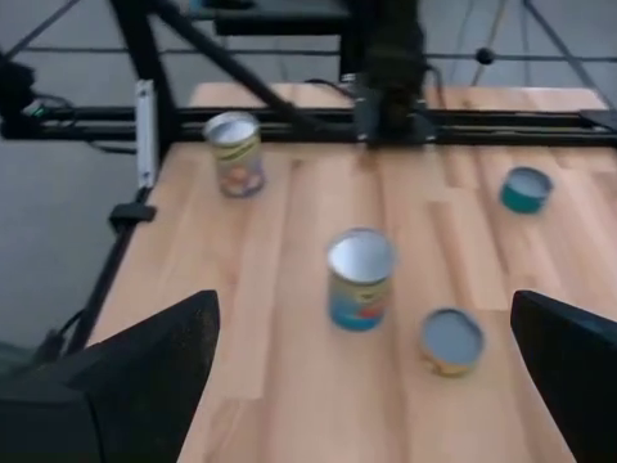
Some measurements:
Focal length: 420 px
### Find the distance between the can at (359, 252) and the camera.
Estimated at 41.5cm.

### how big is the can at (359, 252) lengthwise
About 11.0cm.

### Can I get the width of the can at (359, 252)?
About 5.8cm across.

